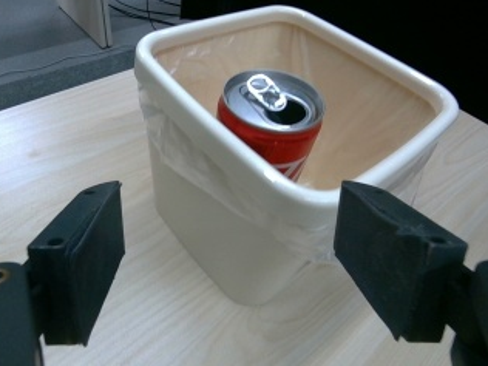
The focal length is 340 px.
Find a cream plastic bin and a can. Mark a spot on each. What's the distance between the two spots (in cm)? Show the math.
Cream plastic bin: at (249, 220), depth ~ 17.9 cm
Can: at (269, 107), depth ~ 17.2 cm
Gap across the image ~ 5.9 cm
Depth gap = 17.9 - 17.2 = 0.7 cm
Straight-line distance = sqrt(gap across the image**2 + depth gap**2) = sqrt(5.9**2 + 0.7**2) = 5.9 cm
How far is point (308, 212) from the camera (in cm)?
14.5
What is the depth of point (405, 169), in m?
0.170
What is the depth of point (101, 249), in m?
0.082
